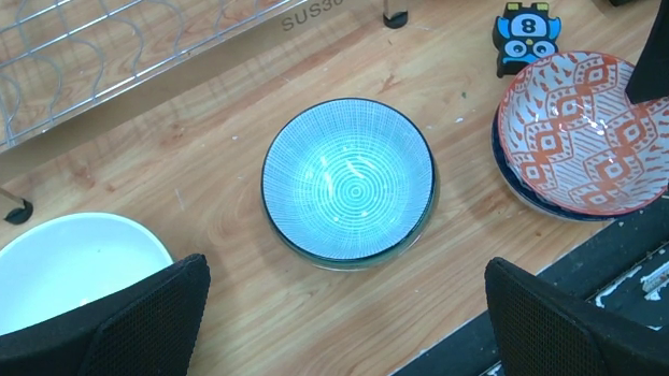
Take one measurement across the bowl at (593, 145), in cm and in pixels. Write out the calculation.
Real size ≈ 12.2 cm
Edge pixels: (520, 73), (658, 196)
Apparent size = √((658 - 520)² + (196 - 73)²) = 185 px
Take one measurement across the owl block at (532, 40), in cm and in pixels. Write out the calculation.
Real size ≈ 5.1 cm
Edge pixels: (493, 40), (555, 40)
Apparent size = 555 - 493 = 62 px
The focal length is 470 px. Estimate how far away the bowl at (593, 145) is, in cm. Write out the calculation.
Depth = focal length × real size / apparent size = 470 × 12.2 / 185 = 31.0 cm
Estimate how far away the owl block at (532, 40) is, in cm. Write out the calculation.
Depth = focal length × real size / apparent size = 470 × 5.1 / 62 = 38.7 cm
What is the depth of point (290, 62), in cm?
43.2
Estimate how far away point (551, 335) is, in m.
0.10
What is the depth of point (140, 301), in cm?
10.3
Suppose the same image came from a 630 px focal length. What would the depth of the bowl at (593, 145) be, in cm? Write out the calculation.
Depth = focal length × real size / apparent size = 630 × 12.2 / 185 = 41.5 cm
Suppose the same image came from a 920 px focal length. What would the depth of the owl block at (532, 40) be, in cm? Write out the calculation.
Depth = focal length × real size / apparent size = 920 × 5.1 / 62 = 75.7 cm
